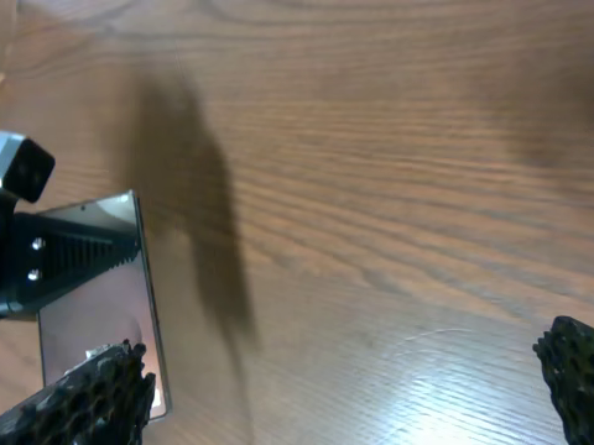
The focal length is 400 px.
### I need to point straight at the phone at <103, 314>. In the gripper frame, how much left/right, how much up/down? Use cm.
left by 15.8 and down by 10.4

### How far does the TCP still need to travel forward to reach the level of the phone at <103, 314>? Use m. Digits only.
0.153

